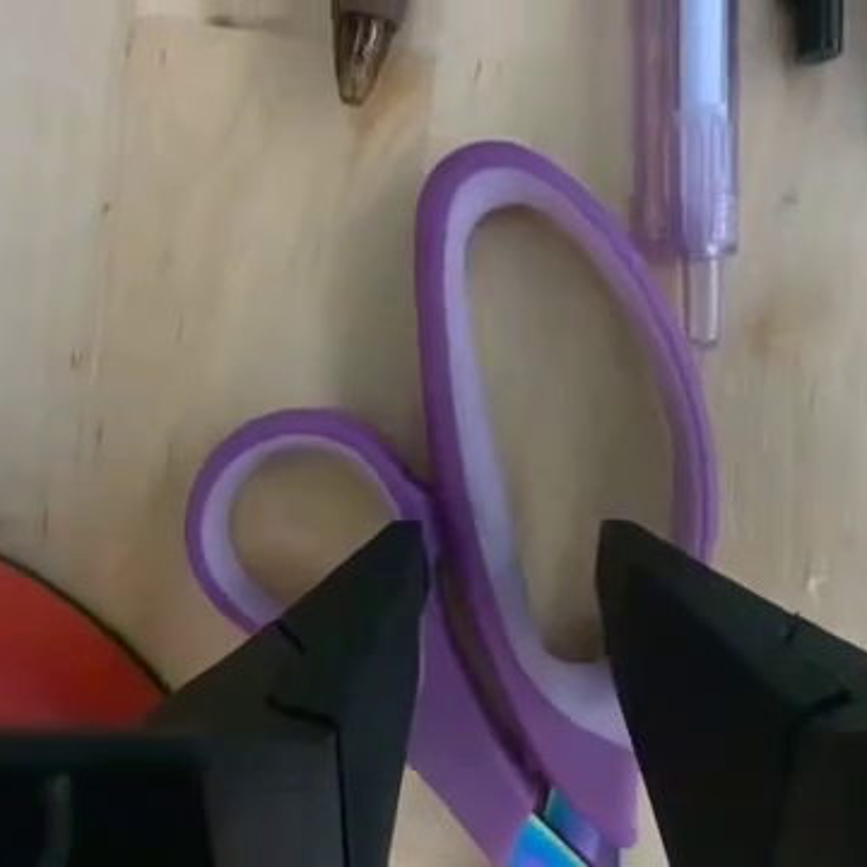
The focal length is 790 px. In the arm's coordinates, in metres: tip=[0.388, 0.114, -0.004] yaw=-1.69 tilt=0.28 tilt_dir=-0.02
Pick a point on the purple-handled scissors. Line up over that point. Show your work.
Purple-handled scissors: pixel (461, 482)
Where the gripper would land: (531, 568)
Error right in the image ≈ -0.010 m
Error up in the image ≈ 0.013 m
Image right, in the arm's axes = (cos(yaw), sin(yaw)) = (cos(-1.69), sin(-1.69)) = (-0.119, -0.993)
Image up, in the arm's axes = (-sin(yaw), cos(yaw)) = (0.993, -0.119)
Move = error right * image right + error up * image up = -0.010 * (-0.119, -0.993) + 0.013 * (0.993, -0.119) = (0.014, 0.008) m
Goal = tip + move = (0.388, 0.114) + (0.014, 0.008) = (0.402, 0.122) m
Length of the move = sqrt(0.014^2 + 0.008^2) = 0.016 m
Lined up to begin with (within 0.02 m)? 0.016 < 0.02, so yes
